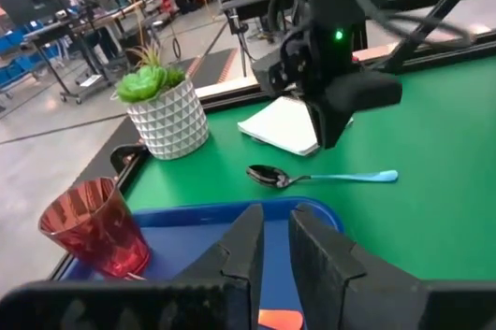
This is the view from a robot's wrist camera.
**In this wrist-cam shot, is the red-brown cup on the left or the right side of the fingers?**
Left.

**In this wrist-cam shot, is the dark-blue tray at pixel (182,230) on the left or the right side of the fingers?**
Left.

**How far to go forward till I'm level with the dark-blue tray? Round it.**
0.29m.

